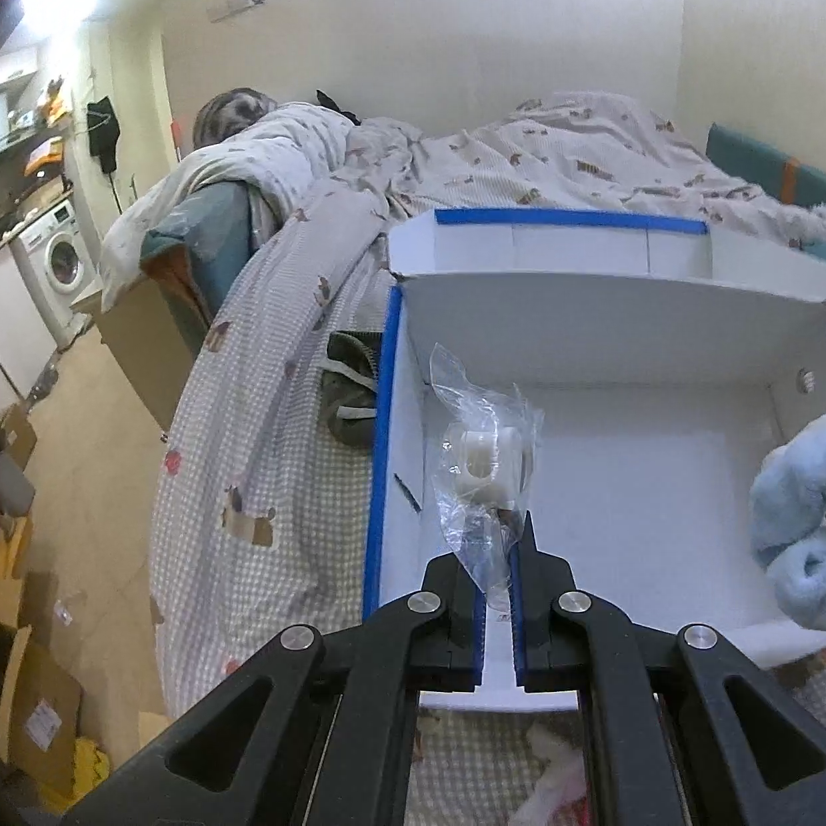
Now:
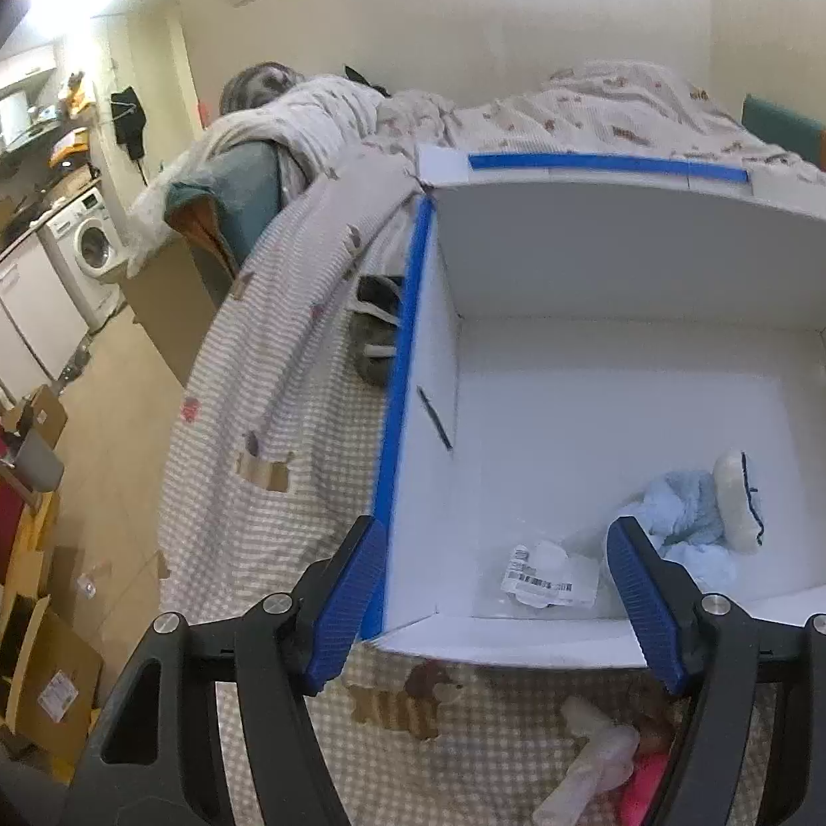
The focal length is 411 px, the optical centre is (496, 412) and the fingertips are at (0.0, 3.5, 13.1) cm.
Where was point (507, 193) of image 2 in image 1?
[473, 281]
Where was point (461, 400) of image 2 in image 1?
[428, 464]
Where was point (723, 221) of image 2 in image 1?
[678, 298]
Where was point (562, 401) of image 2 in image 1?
[520, 465]
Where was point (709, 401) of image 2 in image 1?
[656, 464]
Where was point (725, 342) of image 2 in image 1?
[671, 405]
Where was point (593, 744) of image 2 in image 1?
[554, 763]
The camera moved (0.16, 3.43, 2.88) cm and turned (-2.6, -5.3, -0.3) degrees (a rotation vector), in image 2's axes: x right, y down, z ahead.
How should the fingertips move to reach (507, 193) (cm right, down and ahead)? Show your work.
In image 1: (473, 281)
Lens distortion: too large to triangulate
Depth by eye ≈ 20.8 cm
Right of the camera ≈ 0.6 cm
Down from the camera ≈ -12.4 cm
Offset = (right, down, depth) - fingertips = (0.6, -12.4, 20.8) - (0.0, 3.5, 13.1) = (0.6, -15.9, 7.7) cm
Would closing now pinch that exact spot? no
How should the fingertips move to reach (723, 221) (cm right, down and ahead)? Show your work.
In image 1: (678, 298)
Lens distortion: too large to triangulate
Depth by eye ≈ 20.9 cm
Right of the camera ≈ 14.3 cm
Down from the camera ≈ -12.0 cm
Offset = (right, down, depth) - fingertips = (14.3, -12.0, 20.9) - (0.0, 3.5, 13.1) = (14.3, -15.5, 7.8) cm
Would closing now pinch that exact spot? no
